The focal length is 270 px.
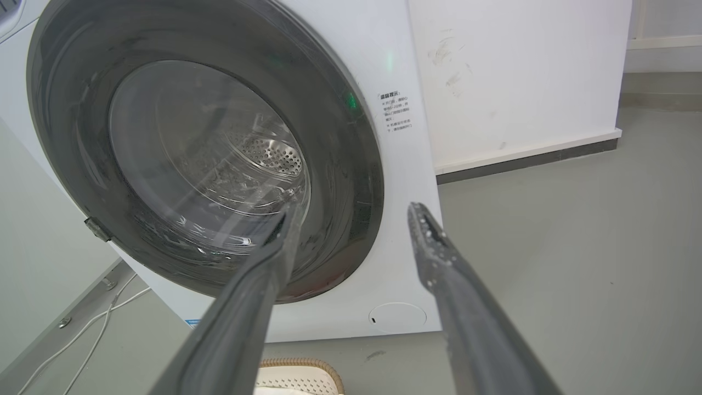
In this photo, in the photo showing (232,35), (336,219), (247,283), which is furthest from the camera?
(336,219)

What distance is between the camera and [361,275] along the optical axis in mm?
491

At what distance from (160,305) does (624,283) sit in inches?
54.70

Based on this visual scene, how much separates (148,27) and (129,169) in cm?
24.6

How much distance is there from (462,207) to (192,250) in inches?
31.71

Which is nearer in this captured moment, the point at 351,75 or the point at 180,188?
the point at 351,75

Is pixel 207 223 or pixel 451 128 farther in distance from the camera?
pixel 451 128

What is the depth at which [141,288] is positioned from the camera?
3.632ft

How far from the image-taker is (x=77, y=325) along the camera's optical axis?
1035 mm

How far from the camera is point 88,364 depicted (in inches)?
33.07

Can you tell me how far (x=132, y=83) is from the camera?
1.093ft

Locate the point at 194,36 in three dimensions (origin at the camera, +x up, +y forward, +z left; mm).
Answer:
(161, 268, 157)

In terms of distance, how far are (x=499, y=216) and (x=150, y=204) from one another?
895mm

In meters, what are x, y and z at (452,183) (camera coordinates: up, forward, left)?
(0.045, 1.051, -0.404)

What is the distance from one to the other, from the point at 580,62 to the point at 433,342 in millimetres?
884

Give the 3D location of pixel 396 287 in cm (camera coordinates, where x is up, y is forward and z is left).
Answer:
(-17.4, 50.5, -9.0)

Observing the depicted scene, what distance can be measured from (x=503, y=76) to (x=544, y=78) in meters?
0.12

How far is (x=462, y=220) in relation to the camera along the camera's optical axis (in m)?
0.87

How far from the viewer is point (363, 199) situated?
13.15 inches

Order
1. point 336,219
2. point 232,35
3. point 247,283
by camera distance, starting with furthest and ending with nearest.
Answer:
point 336,219, point 232,35, point 247,283

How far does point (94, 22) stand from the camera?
0.27m

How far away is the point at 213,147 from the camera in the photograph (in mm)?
424

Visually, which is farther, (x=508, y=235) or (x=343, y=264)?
(x=508, y=235)
